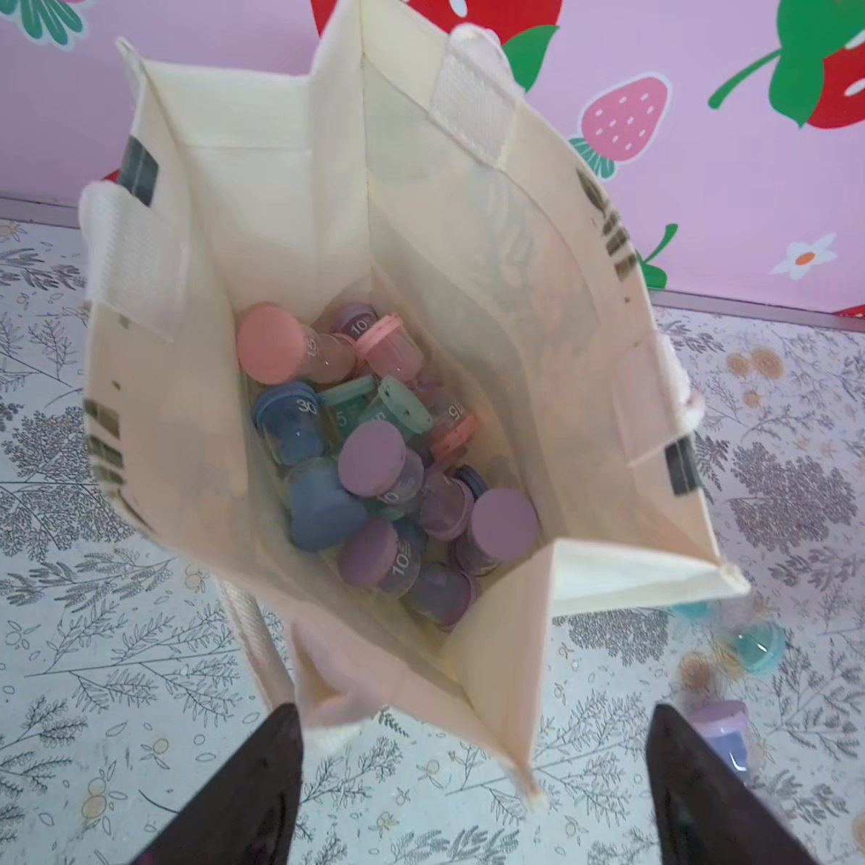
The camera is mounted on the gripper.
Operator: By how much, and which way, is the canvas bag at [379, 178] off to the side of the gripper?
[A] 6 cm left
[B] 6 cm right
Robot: [A] 6 cm left
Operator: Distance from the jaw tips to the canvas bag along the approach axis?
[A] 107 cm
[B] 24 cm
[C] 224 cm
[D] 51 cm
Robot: [B] 24 cm
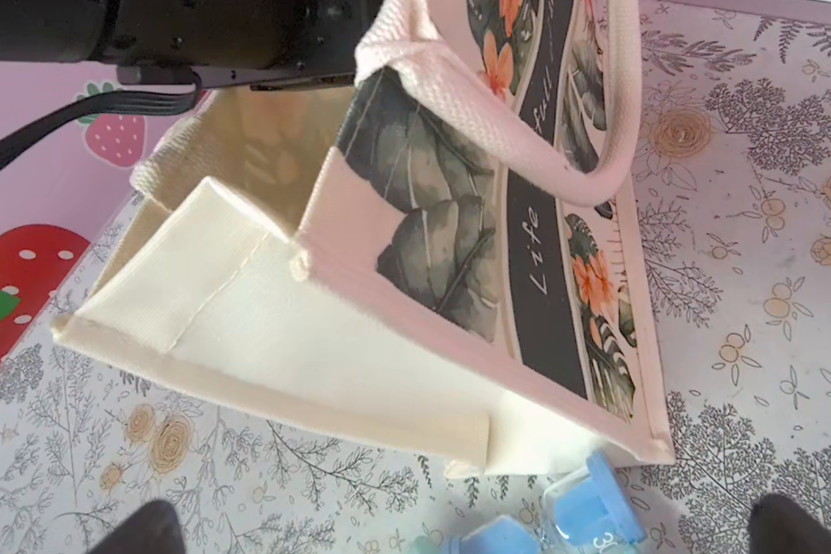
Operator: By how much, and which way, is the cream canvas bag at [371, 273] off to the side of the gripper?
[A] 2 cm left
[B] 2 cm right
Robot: [A] 2 cm left
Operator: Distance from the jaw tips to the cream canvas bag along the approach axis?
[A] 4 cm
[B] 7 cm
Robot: [A] 4 cm
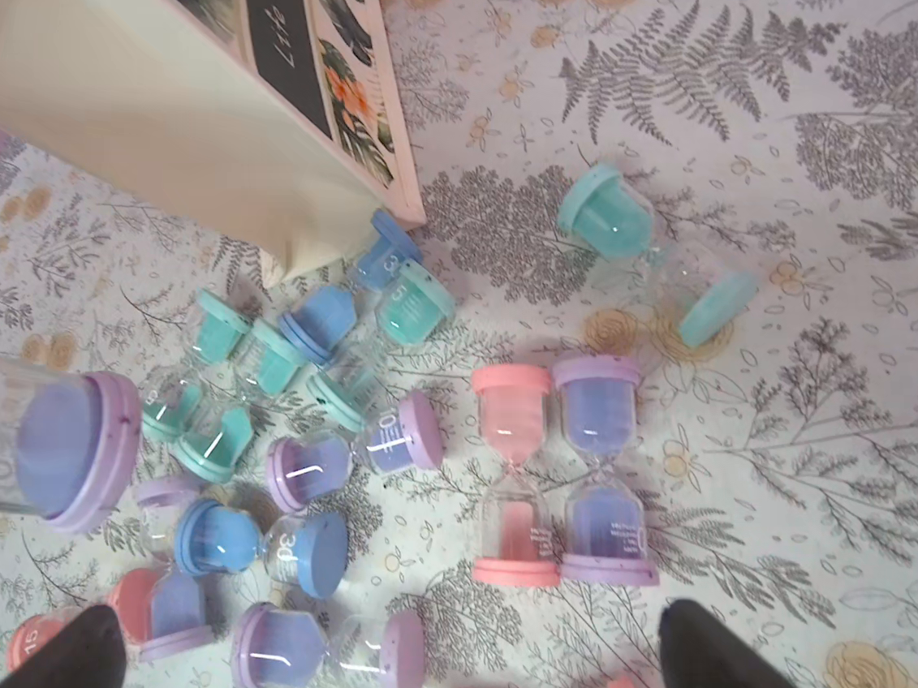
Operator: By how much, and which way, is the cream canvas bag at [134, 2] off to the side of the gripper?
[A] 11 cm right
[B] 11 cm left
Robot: [B] 11 cm left
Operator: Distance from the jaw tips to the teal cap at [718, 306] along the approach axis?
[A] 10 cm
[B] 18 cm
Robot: [B] 18 cm
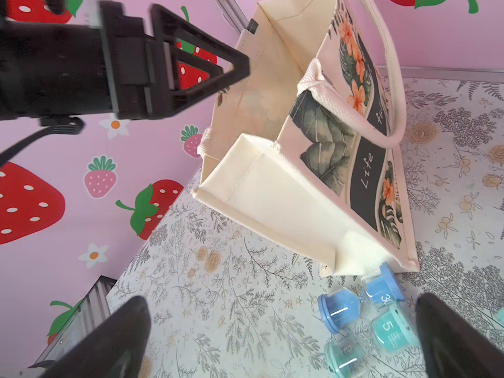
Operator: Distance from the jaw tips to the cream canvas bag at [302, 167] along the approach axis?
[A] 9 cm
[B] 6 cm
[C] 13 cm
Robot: [C] 13 cm
